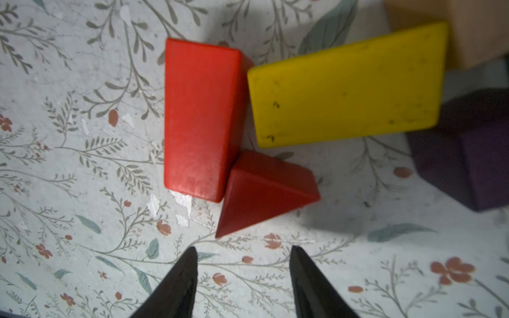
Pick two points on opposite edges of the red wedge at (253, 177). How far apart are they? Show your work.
Real span ≈ 3.5 cm
Edge pixels: (243, 150), (269, 219)
Span in pixels = sqrt((269 - 243)^2 + (219 - 150)^2) = 74 px
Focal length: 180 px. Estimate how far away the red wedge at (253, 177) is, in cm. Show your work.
Distance = focal length * real span / span in pixels = 180 * 3.5 / 74 = 8.5 cm
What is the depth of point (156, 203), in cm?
12.9
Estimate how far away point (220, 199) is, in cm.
8.4
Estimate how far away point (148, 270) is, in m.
0.154
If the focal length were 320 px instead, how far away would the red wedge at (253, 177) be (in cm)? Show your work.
Distance = focal length * real span / span in pixels = 320 * 3.5 / 74 = 15.1 cm
